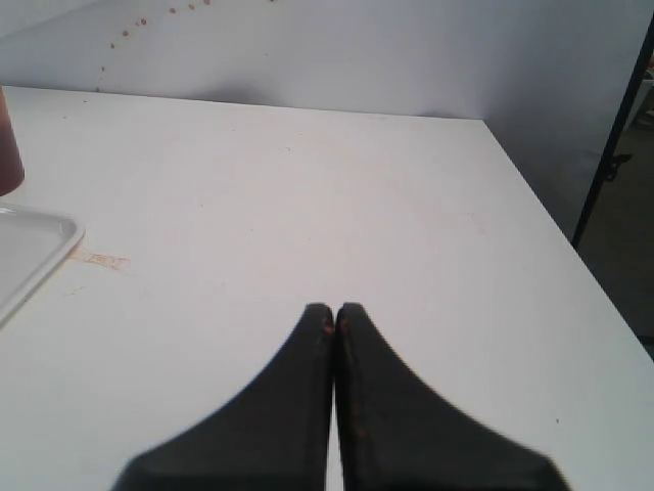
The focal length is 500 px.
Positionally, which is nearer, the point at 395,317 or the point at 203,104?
the point at 395,317

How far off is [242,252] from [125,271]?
92 millimetres

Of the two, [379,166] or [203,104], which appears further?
[203,104]

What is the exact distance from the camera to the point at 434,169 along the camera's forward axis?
22.94 inches

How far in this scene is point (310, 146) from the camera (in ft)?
1.971

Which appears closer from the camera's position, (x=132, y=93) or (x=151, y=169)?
(x=151, y=169)

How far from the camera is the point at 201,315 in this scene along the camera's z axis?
36.1 cm

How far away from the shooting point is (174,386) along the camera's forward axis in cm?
31.1

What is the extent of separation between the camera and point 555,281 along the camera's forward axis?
0.433 m

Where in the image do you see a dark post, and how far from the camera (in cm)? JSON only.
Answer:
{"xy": [613, 143], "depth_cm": 68.8}

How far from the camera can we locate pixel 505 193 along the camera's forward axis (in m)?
0.552

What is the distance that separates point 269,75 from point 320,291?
14.81 inches

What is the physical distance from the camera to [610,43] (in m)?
0.628

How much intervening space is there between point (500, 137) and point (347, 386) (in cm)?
70.0

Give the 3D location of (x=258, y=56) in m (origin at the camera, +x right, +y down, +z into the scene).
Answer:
(-0.088, -0.217, 0.652)

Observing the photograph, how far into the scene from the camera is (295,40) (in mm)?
641

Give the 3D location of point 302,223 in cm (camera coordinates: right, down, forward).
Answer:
(-2.1, -0.2, 46.7)
